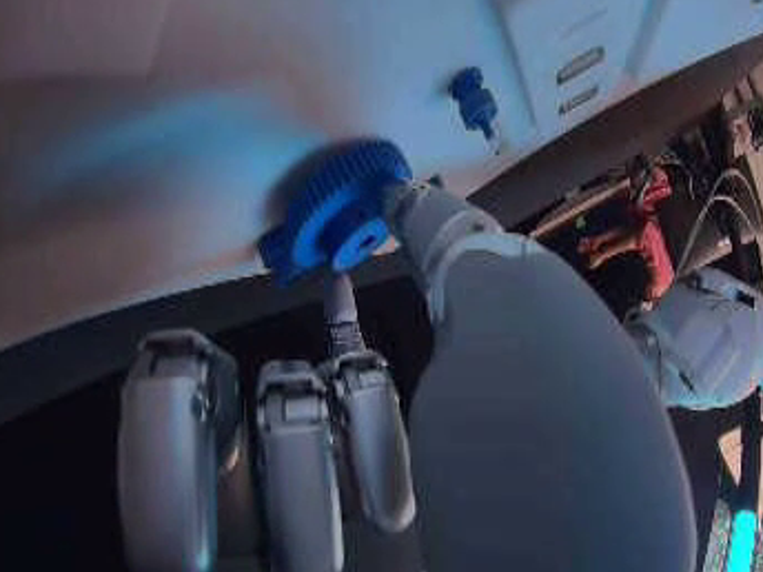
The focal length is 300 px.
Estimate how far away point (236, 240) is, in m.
0.116
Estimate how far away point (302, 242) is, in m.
0.125
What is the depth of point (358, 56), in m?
0.067
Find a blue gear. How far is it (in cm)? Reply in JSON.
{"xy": [336, 220], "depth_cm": 12.4}
